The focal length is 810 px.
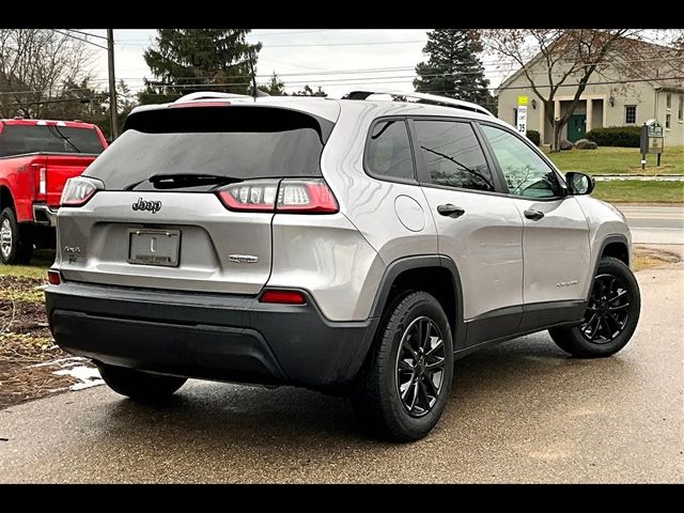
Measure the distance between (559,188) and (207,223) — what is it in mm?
2954

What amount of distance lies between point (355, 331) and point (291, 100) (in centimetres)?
125

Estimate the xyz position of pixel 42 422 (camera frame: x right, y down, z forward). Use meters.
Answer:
(-1.71, 0.95, 4.63)

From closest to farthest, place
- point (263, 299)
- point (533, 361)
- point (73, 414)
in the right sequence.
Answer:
point (263, 299) → point (73, 414) → point (533, 361)

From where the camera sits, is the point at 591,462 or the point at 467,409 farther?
the point at 467,409

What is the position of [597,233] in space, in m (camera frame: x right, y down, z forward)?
(1.90, -0.17, 6.04)

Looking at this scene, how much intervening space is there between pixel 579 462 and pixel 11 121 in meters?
10.4

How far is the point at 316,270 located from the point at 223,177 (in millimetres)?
657

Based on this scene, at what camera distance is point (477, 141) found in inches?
204

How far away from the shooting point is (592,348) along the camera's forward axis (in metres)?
6.21

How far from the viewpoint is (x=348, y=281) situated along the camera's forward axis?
12.6ft

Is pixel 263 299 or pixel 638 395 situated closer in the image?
pixel 263 299

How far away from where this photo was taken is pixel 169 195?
3977mm

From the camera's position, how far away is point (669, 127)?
56531 mm

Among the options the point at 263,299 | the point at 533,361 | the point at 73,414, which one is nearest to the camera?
the point at 263,299

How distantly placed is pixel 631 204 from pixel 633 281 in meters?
20.4

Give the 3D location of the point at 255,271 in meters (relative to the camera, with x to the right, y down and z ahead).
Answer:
(-0.40, 0.07, 3.78)

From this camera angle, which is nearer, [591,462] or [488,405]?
[591,462]

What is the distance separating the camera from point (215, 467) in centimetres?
395

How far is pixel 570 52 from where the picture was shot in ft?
157

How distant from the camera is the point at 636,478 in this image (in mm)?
3828

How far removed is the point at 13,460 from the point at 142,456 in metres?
0.64

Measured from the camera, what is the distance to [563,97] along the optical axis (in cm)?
5619
